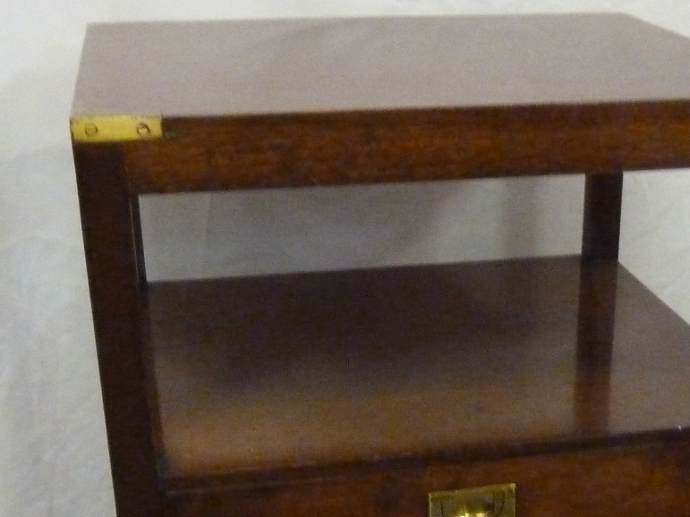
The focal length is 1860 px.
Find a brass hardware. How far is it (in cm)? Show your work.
Location: (116, 128)
Endpoints: (72, 129), (161, 127)
Apparent size = √((161 - 72)² + (129 - 127)²) = 89 px
Physical size ≈ 5.1 cm
Depth = focal length · physical size / apparent size = 1860 · 5.1 / 89 = 106.6 cm
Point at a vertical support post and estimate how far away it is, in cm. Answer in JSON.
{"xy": [138, 494], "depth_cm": 115.8}
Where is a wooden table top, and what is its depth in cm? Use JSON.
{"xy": [403, 68], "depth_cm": 121.7}
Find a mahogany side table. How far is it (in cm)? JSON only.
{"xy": [430, 449], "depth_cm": 119.7}
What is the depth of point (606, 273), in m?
1.510
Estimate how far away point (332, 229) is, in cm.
158.2
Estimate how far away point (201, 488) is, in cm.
116.9
